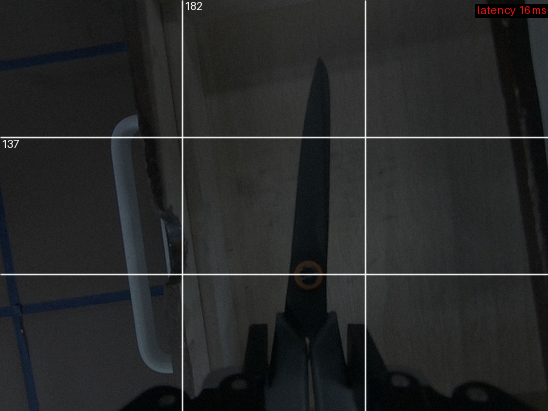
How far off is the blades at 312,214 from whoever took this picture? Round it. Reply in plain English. Looks like 6 inches.
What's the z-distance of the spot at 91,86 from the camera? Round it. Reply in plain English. That's 15 inches.
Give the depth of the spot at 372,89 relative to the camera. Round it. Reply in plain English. I'd estimate 11 inches.
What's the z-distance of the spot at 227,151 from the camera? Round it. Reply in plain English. Close to 11 inches.
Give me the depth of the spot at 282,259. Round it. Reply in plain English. Somewhere near 11 inches.
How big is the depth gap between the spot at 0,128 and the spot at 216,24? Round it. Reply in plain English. The spot at 0,128 is 4 inches farther back.
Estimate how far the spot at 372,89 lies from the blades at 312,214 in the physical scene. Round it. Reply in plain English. Roughly 6 inches in a straight line.
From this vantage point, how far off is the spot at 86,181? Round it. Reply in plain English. Maybe 16 inches.
